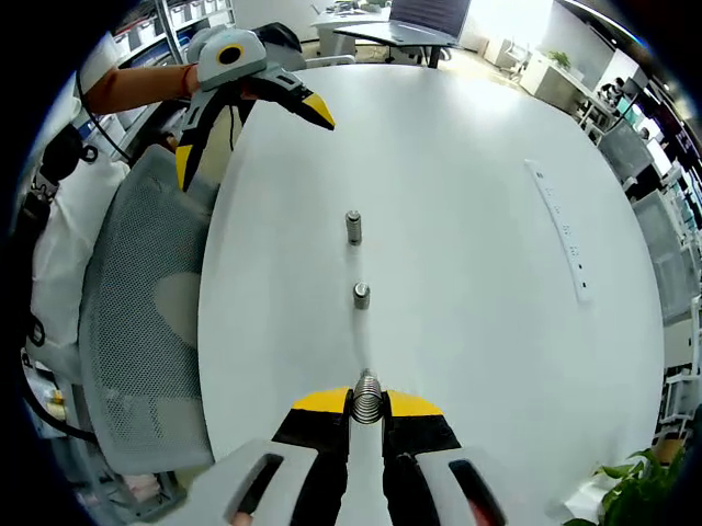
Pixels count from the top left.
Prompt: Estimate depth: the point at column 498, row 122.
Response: Roughly 37.7 centimetres.

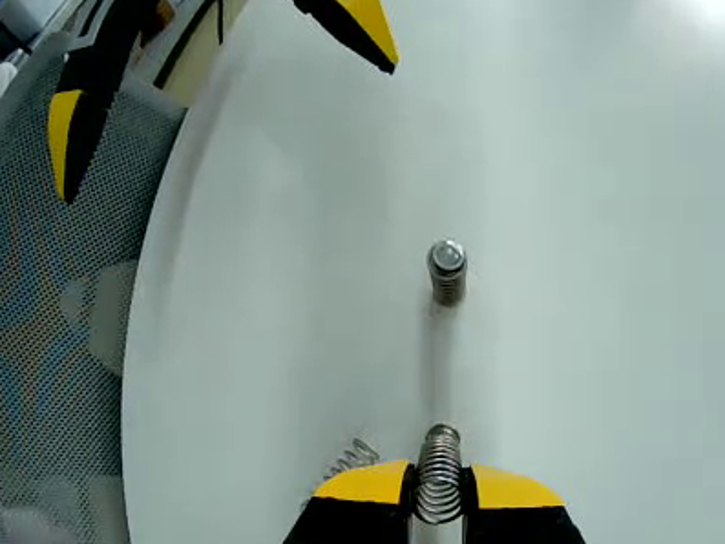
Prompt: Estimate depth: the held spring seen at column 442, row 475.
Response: Roughly 10.3 centimetres.

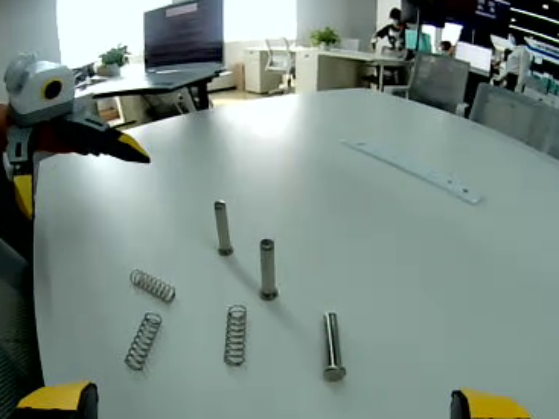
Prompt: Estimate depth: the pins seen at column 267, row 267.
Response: Roughly 26.0 centimetres.

